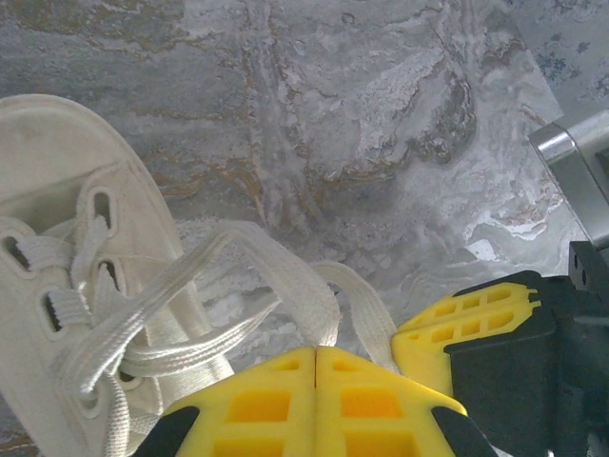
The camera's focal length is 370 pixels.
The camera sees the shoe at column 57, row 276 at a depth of 146 millimetres.
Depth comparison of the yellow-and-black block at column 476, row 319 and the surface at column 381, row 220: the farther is the surface at column 381, row 220.
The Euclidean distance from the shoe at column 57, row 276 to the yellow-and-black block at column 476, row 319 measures 169 millimetres.
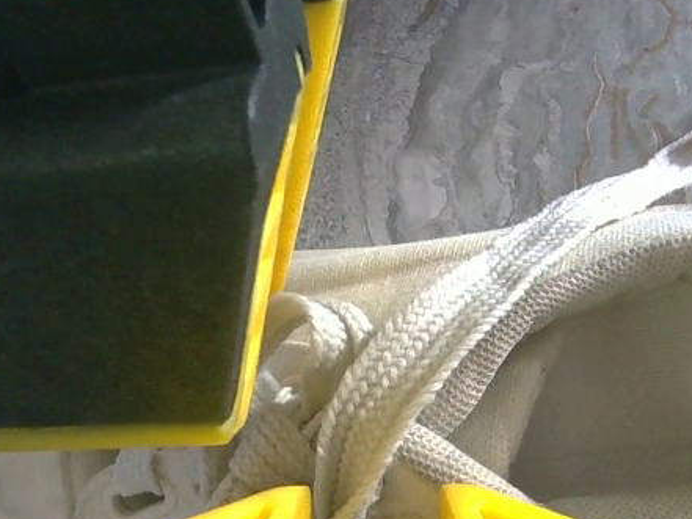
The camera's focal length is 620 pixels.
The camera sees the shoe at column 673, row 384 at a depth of 110 millimetres.
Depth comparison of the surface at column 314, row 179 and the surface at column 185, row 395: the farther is the surface at column 314, row 179.
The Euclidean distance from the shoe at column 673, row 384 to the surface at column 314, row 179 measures 131 millimetres.
